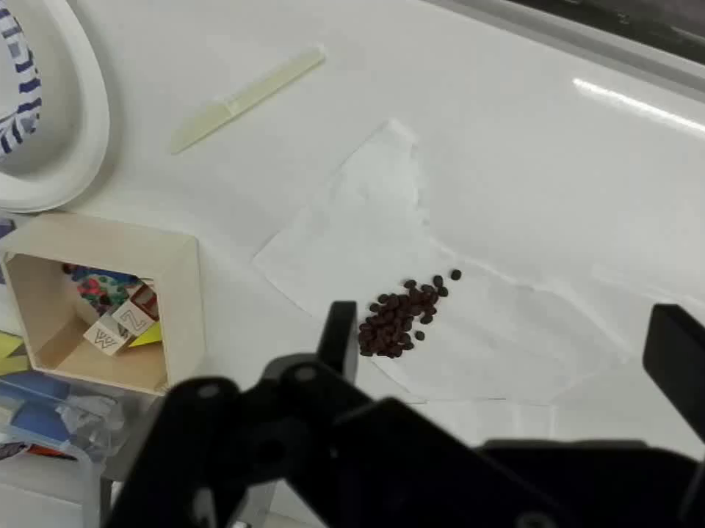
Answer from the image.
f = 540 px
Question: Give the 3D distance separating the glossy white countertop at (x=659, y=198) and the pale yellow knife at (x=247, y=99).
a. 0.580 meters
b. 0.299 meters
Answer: b

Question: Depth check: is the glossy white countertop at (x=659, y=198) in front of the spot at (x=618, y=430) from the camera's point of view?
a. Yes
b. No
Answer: a

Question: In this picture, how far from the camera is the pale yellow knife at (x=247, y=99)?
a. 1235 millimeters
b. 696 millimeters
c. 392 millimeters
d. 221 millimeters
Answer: c

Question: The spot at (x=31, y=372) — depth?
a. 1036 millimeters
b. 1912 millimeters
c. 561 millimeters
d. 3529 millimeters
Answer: c

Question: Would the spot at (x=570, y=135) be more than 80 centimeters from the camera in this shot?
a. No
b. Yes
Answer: a

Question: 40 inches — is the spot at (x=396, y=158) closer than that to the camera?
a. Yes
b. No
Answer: a

